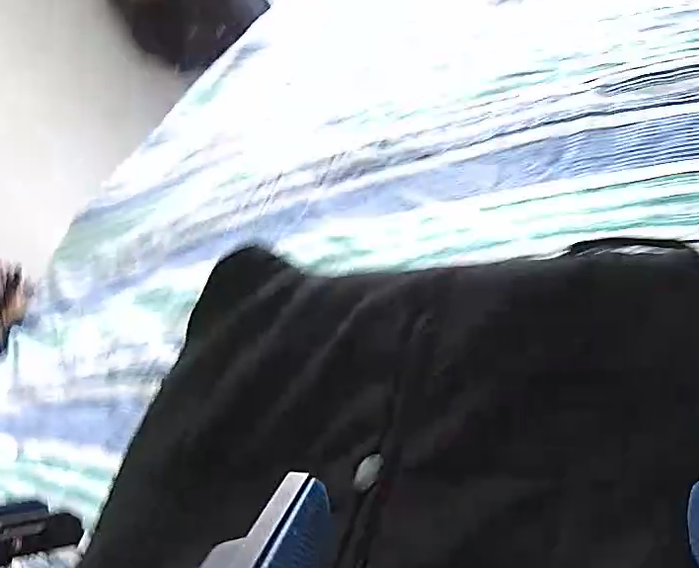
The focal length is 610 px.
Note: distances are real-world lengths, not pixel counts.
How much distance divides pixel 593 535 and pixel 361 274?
0.163m

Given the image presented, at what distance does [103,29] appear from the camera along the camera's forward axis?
2423 millimetres

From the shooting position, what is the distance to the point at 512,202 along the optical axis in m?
0.359

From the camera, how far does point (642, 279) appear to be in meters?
0.176

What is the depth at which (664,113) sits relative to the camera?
1.125 feet

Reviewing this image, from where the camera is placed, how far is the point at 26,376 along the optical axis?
0.671 m

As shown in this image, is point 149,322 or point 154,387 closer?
point 154,387

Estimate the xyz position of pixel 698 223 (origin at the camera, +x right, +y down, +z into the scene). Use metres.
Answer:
(0.166, -0.032, 0.259)

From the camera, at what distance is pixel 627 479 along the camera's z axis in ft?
0.519

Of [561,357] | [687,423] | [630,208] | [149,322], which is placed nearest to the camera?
[687,423]

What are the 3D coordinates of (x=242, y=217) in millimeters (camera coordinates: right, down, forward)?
(-105, -63, 583)

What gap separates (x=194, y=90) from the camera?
1231mm

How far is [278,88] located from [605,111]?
0.601 metres

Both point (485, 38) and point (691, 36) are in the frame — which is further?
point (485, 38)

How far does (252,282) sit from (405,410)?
0.603 feet

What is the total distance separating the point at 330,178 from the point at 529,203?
224 mm

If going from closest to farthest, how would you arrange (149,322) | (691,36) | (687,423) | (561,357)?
1. (687,423)
2. (561,357)
3. (691,36)
4. (149,322)

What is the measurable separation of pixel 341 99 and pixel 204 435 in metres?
0.480

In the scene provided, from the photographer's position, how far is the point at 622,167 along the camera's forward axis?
1.077 feet

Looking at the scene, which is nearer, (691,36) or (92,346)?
(691,36)

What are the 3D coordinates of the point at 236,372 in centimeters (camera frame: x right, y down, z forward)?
(-5.9, 4.4, 30.6)

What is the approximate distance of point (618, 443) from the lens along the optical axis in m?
0.164

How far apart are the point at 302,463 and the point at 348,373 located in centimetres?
4.2
